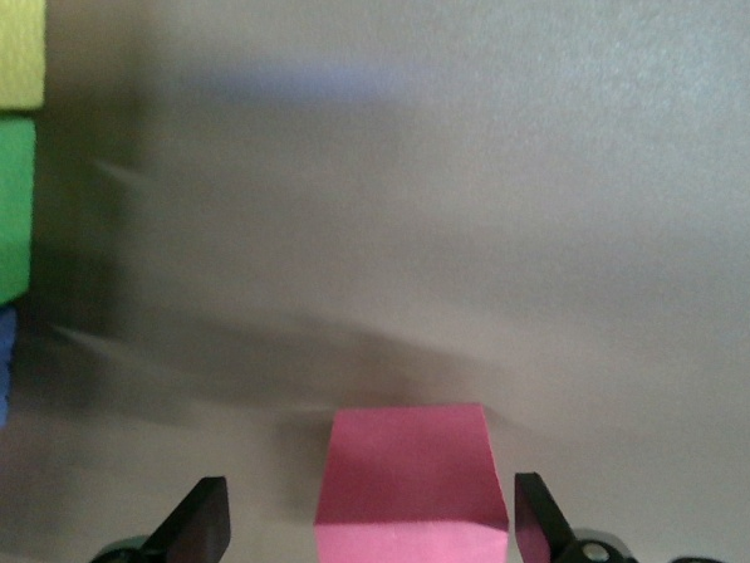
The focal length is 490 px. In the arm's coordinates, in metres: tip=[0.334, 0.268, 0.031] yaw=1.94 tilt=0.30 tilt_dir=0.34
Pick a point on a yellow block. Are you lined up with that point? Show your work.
Yellow block: at (21, 50)
Where the gripper would land: (373, 480)
Gap right in the picture: about -0.096 m
Gap up in the picture: about 0.132 m
Picture right, in the arm's axes = (cos(yaw), sin(yaw)) = (cos(1.94), sin(1.94)) = (-0.361, 0.933)
Picture up, in the arm's axes = (-sin(yaw), cos(yaw)) = (-0.933, -0.361)
Move = gap right * picture right + gap up * picture up = -0.096 * (-0.361, 0.933) + 0.132 * (-0.933, -0.361) = (-0.089, -0.137) m
Target = tip + move = (0.334, 0.268) + (-0.089, -0.137) = (0.245, 0.131) m
Distance to move = sqrt((-0.089)^2 + (-0.137)^2) = 0.163 m
Lined up (within 0.02 m)? 0.163 >= 0.02, so no
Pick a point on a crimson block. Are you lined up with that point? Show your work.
Crimson block: at (408, 504)
Where the gripper would land: (373, 480)
Gap right in the picture: about 0.012 m
Gap up in the picture: about -0.002 m
Picture right, in the arm's axes = (cos(yaw), sin(yaw)) = (cos(1.94), sin(1.94)) = (-0.361, 0.933)
Picture up, in the arm's axes = (-sin(yaw), cos(yaw)) = (-0.933, -0.361)
Move = gap right * picture right + gap up * picture up = 0.012 * (-0.361, 0.933) + (-0.002) * (-0.933, -0.361) = (-0.002, 0.012) m
Target = tip + move = (0.334, 0.268) + (-0.002, 0.012) = (0.332, 0.280) m
Distance to move = sqrt((-0.002)^2 + 0.012^2) = 0.012 m
Lined up (within 0.02 m)? 0.012 < 0.02, so yes
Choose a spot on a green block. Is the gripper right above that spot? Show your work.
Green block: at (16, 202)
Where the gripper would land: (373, 480)
Gap right in the picture: about -0.113 m
Gap up in the picture: about 0.089 m
Picture right, in the arm's axes = (cos(yaw), sin(yaw)) = (cos(1.94), sin(1.94)) = (-0.361, 0.933)
Picture up, in the arm's axes = (-sin(yaw), cos(yaw)) = (-0.933, -0.361)
Move = gap right * picture right + gap up * picture up = -0.113 * (-0.361, 0.933) + 0.089 * (-0.933, -0.361) = (-0.042, -0.138) m
Target = tip + move = (0.334, 0.268) + (-0.042, -0.138) = (0.292, 0.130) m
Distance to move = sqrt((-0.042)^2 + (-0.138)^2) = 0.144 m
Lined up (within 0.02 m)? 0.144 >= 0.02, so no
